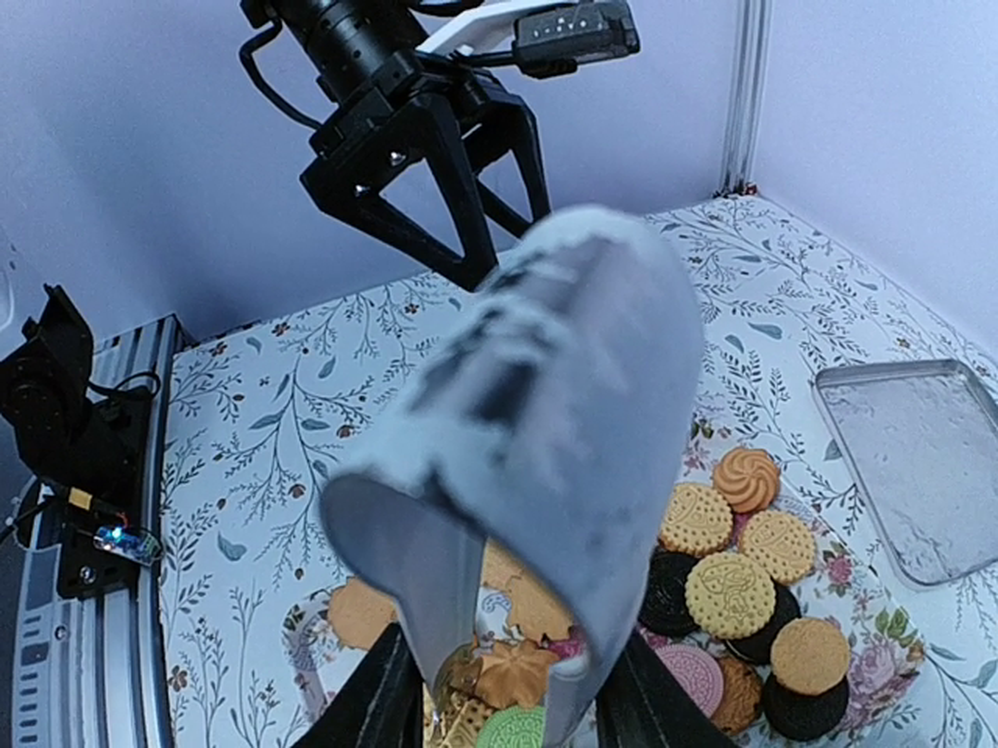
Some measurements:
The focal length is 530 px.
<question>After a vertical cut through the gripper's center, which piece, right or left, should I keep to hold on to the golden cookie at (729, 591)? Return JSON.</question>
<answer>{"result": "right"}</answer>
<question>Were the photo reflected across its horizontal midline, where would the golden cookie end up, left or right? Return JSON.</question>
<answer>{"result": "right"}</answer>
